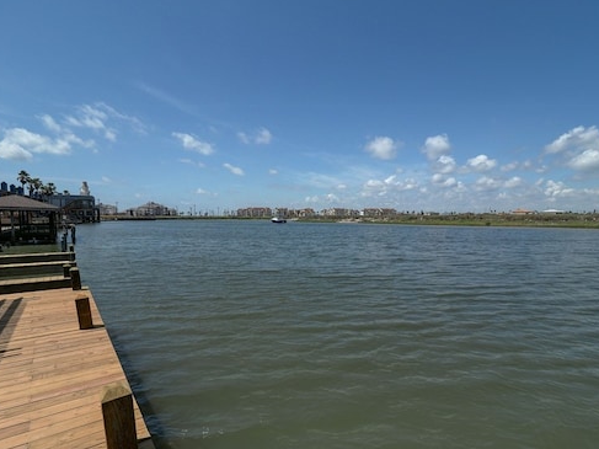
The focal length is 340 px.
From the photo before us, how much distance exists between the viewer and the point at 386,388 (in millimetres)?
6426

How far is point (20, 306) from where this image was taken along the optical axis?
883 cm

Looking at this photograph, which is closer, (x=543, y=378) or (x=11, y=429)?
(x=11, y=429)

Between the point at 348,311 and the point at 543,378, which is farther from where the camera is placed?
the point at 348,311

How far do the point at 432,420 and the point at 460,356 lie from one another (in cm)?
301

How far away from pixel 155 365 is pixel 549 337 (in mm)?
10405

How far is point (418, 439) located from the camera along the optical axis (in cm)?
497

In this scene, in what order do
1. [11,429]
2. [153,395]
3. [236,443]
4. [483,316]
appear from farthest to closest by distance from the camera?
[483,316] → [153,395] → [236,443] → [11,429]

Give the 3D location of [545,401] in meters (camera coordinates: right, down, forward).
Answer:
(4.51, 3.28, 6.02)

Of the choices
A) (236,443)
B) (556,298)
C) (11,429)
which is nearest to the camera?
(11,429)

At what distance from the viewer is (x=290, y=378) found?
6771mm

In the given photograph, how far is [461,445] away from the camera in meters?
4.85

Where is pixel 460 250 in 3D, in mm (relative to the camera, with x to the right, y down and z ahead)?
(17286, 2995, 36566)

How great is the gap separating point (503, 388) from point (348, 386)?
3043mm

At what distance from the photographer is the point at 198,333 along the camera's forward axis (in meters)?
9.28

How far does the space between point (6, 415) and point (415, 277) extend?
18.2 metres

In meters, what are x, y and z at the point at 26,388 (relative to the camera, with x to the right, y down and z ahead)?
(-3.88, 2.35, 4.67)

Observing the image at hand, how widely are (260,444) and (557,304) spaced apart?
13.6m

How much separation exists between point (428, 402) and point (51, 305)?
959 centimetres

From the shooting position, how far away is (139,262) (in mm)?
24197

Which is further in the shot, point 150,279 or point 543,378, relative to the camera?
point 150,279

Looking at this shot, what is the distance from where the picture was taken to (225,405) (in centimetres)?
580

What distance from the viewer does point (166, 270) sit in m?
20.9
